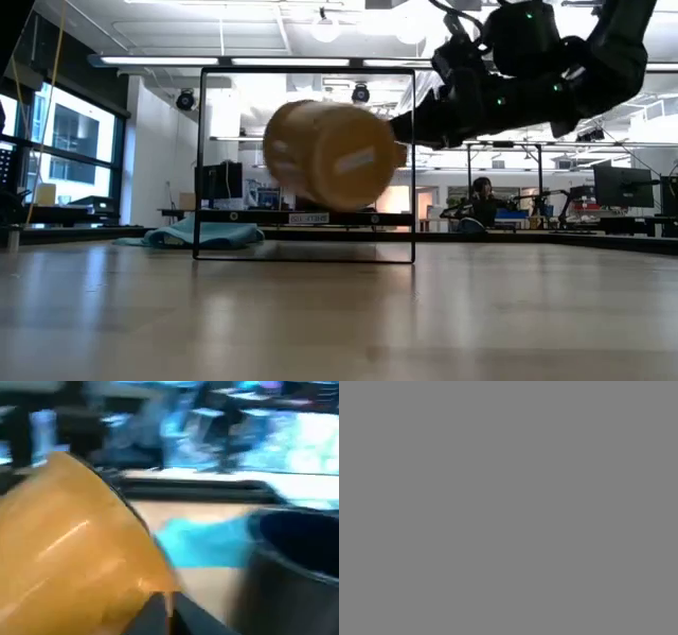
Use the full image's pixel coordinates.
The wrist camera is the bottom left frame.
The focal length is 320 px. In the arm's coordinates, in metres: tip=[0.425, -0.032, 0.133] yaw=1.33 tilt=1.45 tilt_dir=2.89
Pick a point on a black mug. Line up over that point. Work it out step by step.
Black mug: pixel (321, 583)
Going straight down, the gripper lands at: (170, 605)
Gap right in the picture ≈ 0.077 m
Gap up in the picture ≈ 0.038 m
Picture right, in the arm's axes = (cos(yaw), sin(yaw)) = (cos(1.33), sin(1.33)) = (0.238, 0.971)
Picture up, in the arm's axes = (-sin(yaw), cos(yaw)) = (-0.971, 0.238)
Move = gap right × picture right + gap up × picture up = 0.077 × (0.238, 0.971) + 0.038 × (-0.971, 0.238) = (-0.019, 0.084) m
Target = tip + move = (0.425, -0.032) + (-0.019, 0.084) = (0.406, 0.052) m
Length of the move = √((-0.019)² + 0.084²) = 0.086 m
Lined up before the move (within 0.02 m)? 0.086 ≥ 0.02, so no
